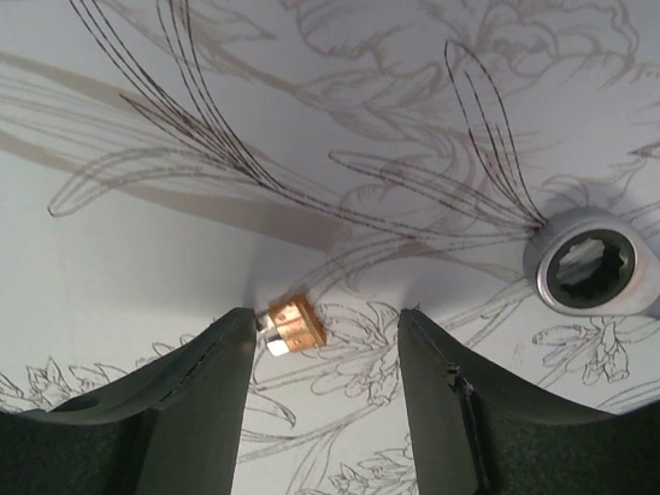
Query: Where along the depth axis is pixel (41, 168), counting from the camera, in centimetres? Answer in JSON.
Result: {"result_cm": 13.2}
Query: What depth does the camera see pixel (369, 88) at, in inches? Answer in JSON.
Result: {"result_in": 5.0}
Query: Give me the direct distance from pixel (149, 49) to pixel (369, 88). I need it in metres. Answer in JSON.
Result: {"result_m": 0.057}
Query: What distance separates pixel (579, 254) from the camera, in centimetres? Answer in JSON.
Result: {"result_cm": 14.5}
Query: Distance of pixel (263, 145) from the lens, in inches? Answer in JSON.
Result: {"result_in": 5.2}
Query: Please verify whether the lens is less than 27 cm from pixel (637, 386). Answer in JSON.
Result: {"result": true}
